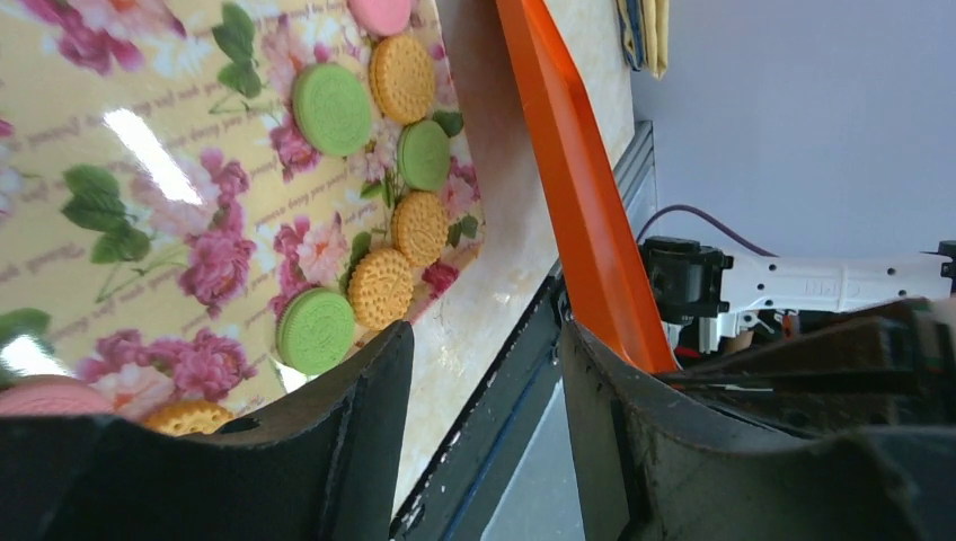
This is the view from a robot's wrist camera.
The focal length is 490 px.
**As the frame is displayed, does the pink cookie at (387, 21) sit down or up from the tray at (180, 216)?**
up

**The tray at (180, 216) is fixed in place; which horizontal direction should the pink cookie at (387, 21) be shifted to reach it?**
left

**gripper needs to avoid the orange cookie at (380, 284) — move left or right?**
right

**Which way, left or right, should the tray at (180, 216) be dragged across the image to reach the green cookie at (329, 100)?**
right

